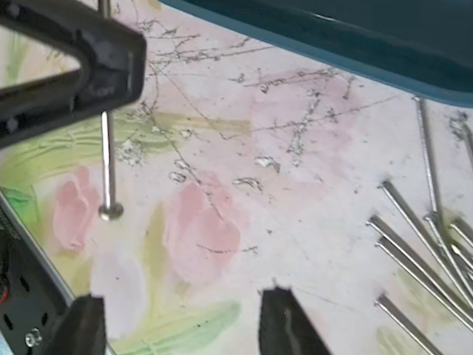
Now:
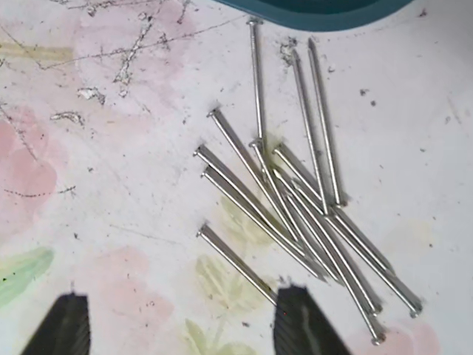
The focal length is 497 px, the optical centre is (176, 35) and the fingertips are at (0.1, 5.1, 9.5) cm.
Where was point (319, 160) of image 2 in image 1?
out of view
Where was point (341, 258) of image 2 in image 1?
out of view
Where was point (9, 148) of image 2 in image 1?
[199, 207]
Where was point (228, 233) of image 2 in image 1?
[407, 306]
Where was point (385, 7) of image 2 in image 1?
out of view
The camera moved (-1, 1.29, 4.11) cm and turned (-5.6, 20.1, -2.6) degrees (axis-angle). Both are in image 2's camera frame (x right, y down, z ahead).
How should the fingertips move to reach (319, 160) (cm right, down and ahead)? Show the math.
Same point in image 1: out of view, so can't triangulate
Estimated depth ≈ 24.1 cm
Right of the camera ≈ 6.9 cm
Down from the camera ≈ 5.7 cm
From the fingertips = (right, down, depth) - fingertips = (6.9, 5.7, 24.1) - (0.1, 5.1, 9.5) = (6.8, 0.6, 14.6) cm
Between the fingers? no
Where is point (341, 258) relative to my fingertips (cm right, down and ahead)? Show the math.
Same point in image 1: out of view, so can't triangulate
Estimated depth ≈ 23.5 cm
Right of the camera ≈ 7.8 cm
Down from the camera ≈ 9.9 cm
From the fingertips = (right, down, depth) - fingertips = (7.8, 9.9, 23.5) - (0.1, 5.1, 9.5) = (7.7, 4.8, 14.0) cm
Between the fingers? no
